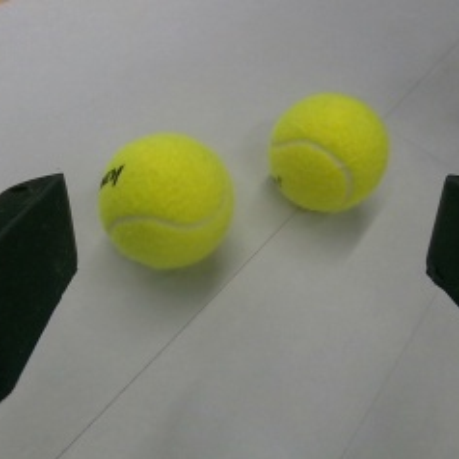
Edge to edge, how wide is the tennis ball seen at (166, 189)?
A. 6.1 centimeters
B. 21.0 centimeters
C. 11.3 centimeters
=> A
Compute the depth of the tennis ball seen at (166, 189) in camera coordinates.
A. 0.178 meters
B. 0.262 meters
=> A
